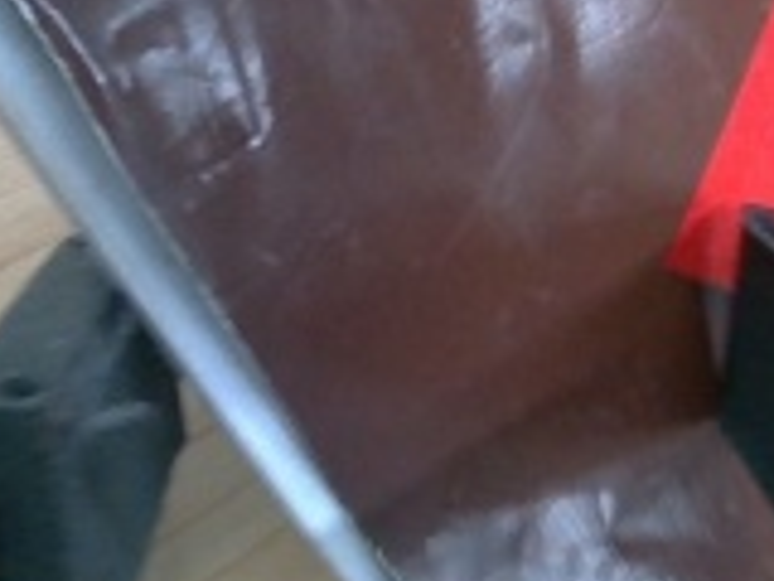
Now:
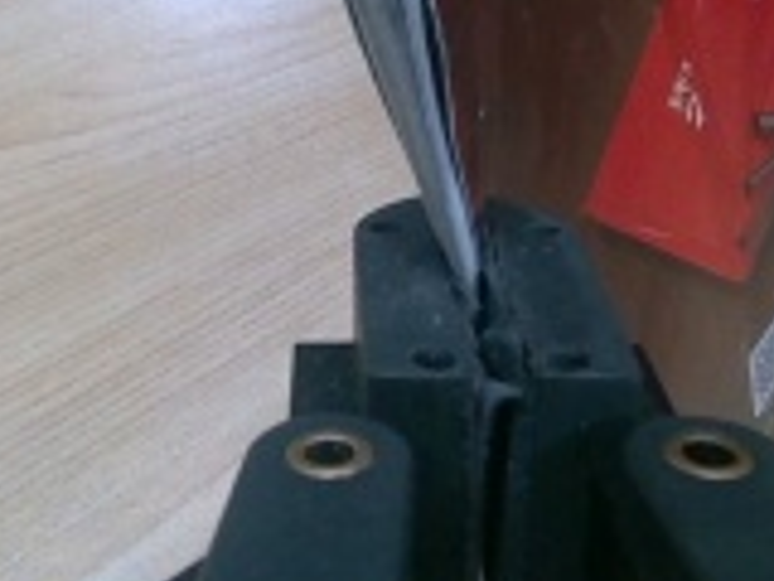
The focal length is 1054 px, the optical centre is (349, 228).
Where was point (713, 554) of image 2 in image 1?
on the gripper
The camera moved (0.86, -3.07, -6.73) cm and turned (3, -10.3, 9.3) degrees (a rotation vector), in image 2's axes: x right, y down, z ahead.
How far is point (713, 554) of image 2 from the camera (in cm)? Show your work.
Match in image 1: it moves with the camera, so can't triangulate
Depth ≈ 6.3 cm
